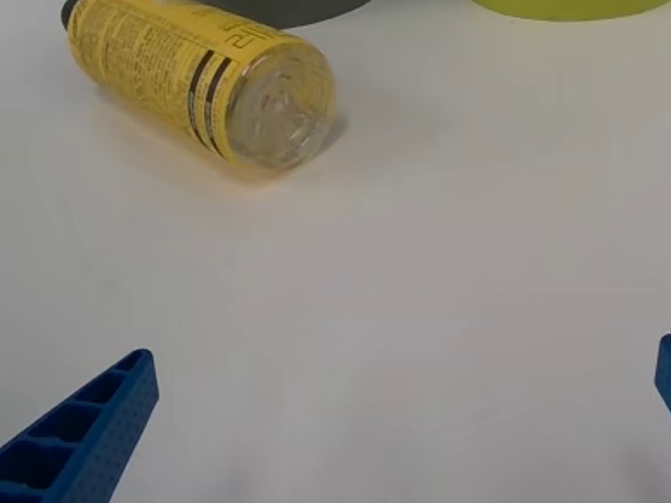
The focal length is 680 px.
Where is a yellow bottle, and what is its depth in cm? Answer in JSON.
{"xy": [227, 85], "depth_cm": 27.7}
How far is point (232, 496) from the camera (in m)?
0.193
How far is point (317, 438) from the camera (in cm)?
20.6
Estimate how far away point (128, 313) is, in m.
0.255
